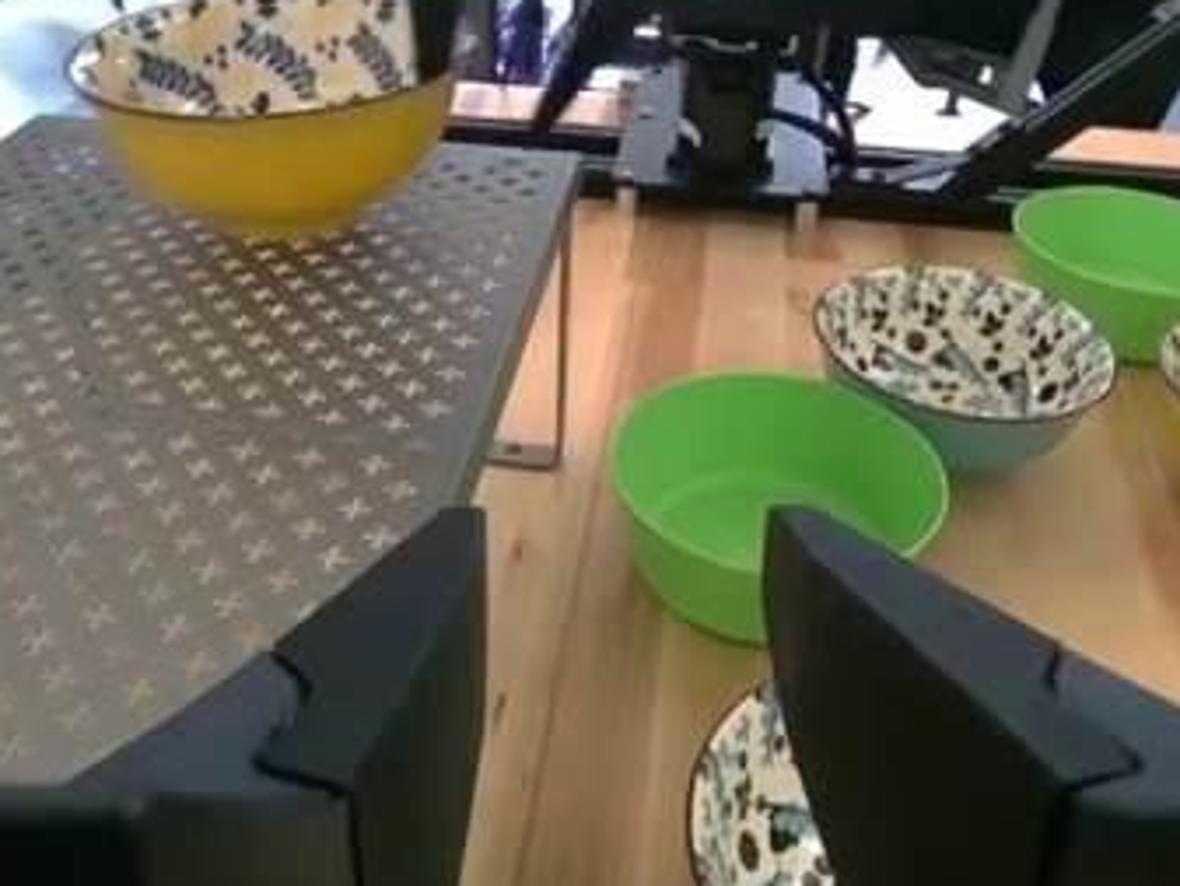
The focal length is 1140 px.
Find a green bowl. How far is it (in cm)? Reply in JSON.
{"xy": [744, 443], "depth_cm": 46.4}
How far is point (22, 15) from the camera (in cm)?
394.3
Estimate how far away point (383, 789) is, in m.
0.07
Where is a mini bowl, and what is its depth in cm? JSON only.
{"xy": [961, 344], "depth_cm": 51.7}
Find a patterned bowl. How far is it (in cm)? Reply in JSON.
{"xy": [183, 64], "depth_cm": 38.7}
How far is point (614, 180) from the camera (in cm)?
69.8
